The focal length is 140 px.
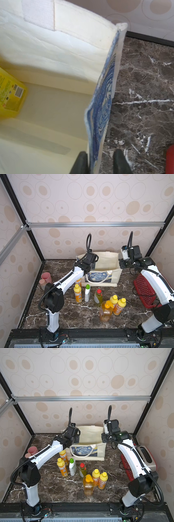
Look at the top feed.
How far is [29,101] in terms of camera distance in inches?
15.89

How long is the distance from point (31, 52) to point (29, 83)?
180 millimetres

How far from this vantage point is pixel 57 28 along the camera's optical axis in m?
0.154

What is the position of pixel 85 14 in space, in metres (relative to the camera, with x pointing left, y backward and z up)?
(0.001, -0.128, 0.065)

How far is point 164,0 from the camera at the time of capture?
1.138ft

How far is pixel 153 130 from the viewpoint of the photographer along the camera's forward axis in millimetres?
371

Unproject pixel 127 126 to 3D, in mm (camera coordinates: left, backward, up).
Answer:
(-114, -378, -100)

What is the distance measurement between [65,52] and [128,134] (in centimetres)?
27.8

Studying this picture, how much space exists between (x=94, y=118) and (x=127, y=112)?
0.326 m

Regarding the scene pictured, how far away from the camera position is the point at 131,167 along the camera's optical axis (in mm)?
351

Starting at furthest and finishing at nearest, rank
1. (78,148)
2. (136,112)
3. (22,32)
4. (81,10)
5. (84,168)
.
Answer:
1. (136,112)
2. (78,148)
3. (22,32)
4. (81,10)
5. (84,168)

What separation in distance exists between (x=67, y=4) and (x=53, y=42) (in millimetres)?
65

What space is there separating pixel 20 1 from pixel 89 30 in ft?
0.249

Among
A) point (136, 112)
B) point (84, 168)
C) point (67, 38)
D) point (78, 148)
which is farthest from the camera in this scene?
point (136, 112)

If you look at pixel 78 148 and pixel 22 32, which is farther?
pixel 78 148

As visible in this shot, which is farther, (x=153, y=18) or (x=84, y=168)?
(x=153, y=18)

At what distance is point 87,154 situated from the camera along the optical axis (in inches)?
3.65

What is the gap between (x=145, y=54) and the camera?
433 millimetres

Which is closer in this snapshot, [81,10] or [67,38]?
[81,10]

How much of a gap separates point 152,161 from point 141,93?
167mm

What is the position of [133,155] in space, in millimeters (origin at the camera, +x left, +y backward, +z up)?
(-124, -358, -166)

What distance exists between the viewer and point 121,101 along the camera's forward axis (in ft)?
1.301

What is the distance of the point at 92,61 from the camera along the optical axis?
0.197 m
